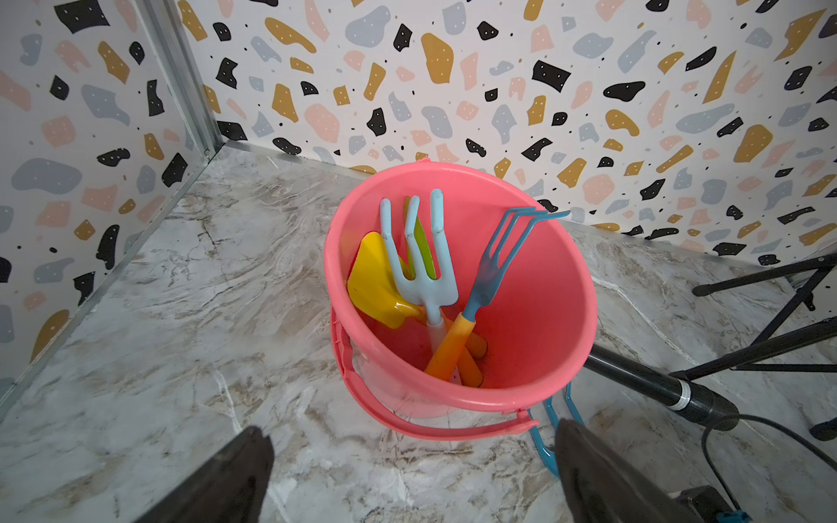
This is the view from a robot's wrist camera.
Question: Tell me the gap between the fingertips and the pale rake seen at (426, 276).
[A] 6.8 inches
[B] 13.5 inches
Answer: A

